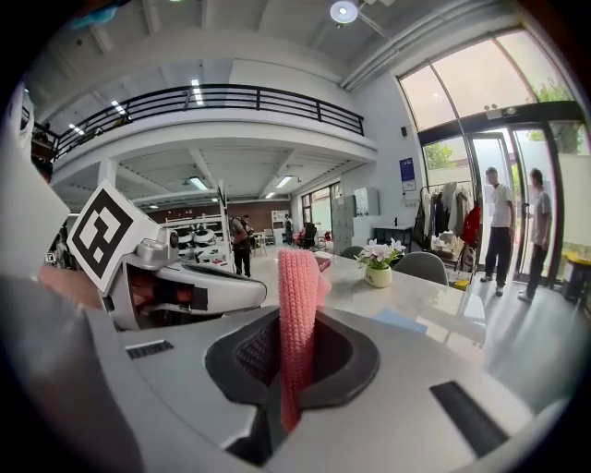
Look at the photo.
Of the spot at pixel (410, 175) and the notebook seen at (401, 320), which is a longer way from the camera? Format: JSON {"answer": "spot at pixel (410, 175)"}
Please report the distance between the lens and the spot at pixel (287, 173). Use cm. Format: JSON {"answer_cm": 431}
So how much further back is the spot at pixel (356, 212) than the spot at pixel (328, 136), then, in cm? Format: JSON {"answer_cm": 98}
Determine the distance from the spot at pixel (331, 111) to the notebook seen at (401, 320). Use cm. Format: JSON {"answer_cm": 387}
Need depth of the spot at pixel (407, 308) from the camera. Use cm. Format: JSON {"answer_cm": 36}
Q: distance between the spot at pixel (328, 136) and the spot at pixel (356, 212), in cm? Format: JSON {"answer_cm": 191}
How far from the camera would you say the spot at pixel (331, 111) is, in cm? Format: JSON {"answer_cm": 255}
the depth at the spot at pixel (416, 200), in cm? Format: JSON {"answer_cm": 226}
